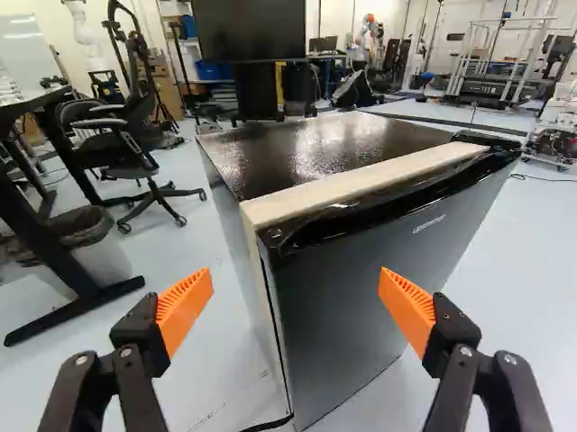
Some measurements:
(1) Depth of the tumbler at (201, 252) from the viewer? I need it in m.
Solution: Not found
(2) Is there a black chair in view? Write 1 for yes and 0 for no.
Solution: 1
(3) how far away is the large dark screen from the camera in this shot
I need it in m.
Solution: 2.799
(4) Quick one: depth of the spot at (293, 95)? I need it in m.
Solution: 4.047
(5) How far does the camera sit from the spot at (343, 139)? I need it in m.
Solution: 0.414
